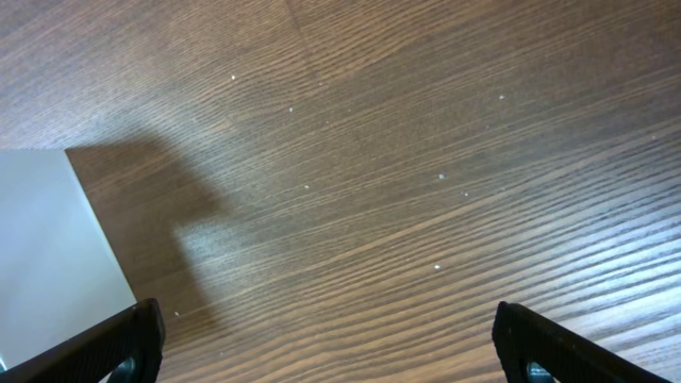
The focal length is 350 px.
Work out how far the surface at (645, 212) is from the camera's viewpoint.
Close to 23.3 cm.
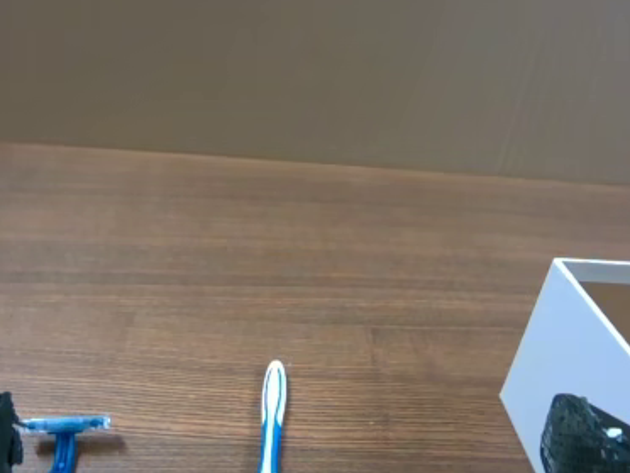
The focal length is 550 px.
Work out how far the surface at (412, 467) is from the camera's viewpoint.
Close to 29.5 cm.
